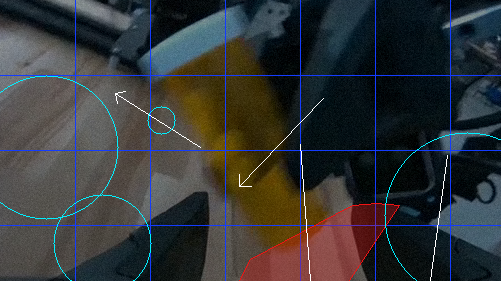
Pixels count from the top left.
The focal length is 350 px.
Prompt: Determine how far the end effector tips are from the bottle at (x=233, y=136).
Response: ~1.3 in

